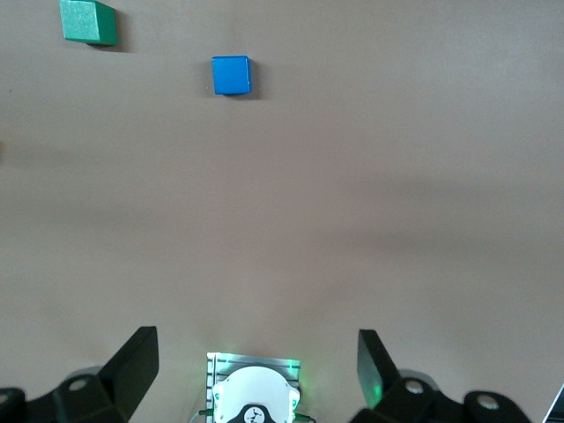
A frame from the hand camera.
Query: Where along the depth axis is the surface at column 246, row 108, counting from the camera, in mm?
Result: About 538 millimetres from the camera.
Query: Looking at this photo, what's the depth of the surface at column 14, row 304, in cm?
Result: About 67.1 centimetres.
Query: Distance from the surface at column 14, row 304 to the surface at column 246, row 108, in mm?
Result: I'd say 603 millimetres.
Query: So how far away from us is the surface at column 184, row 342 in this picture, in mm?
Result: Somewhere near 702 millimetres.
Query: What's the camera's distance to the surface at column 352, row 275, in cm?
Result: It's about 64.4 centimetres away.
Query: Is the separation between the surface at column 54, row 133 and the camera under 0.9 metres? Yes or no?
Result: yes
